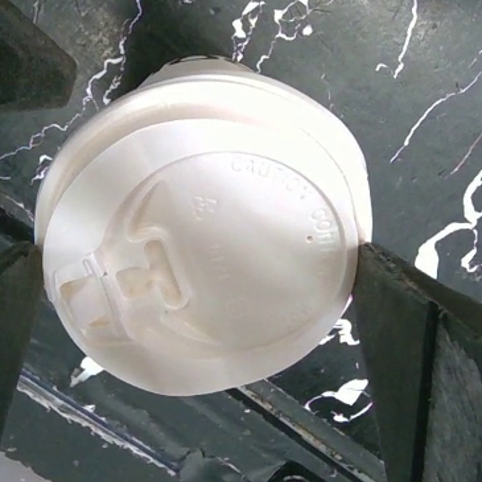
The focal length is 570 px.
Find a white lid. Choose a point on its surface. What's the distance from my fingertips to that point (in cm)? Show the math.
Where the fingertips would meet: at (192, 254), depth: about 14.9 cm
White lid: at (204, 219), depth: about 13.5 cm
Forward = object depth - fingertip depth = 13.5 - 14.9 = -1.4 cm
Right of the fingertips: about 0.3 cm
Down from the fingertips: about -1.0 cm
Straight-line distance = sqrt(forward^2 + right^2 + down^2) = sqrt((-1.4)^2 + 0.3^2 + (-1.0)^2) = 1.7 cm
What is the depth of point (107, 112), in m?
0.131
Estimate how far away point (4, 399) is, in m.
0.124
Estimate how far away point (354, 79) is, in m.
0.246
